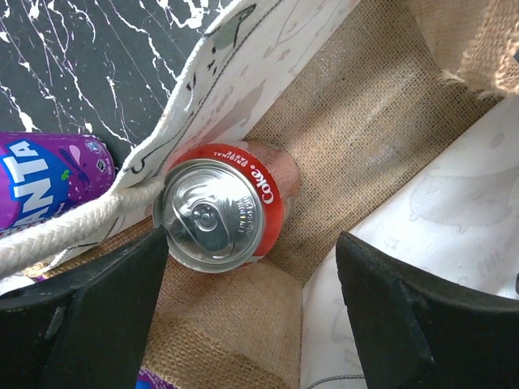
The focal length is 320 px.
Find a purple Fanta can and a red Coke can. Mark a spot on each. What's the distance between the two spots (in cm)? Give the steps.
Purple Fanta can: at (40, 173), depth ≈ 20.3 cm
Red Coke can: at (220, 212), depth ≈ 14.1 cm
Difference in the image plane ≈ 12.4 cm
Depth difference = 20.3 − 14.1 = 6.2 cm
Distance = √(difference in the image plane² + depth difference²) = √(12.4² + 6.2²) = 13.9 cm
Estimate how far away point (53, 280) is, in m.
0.086
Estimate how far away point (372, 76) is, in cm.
21.8
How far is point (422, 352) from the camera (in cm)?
7.2
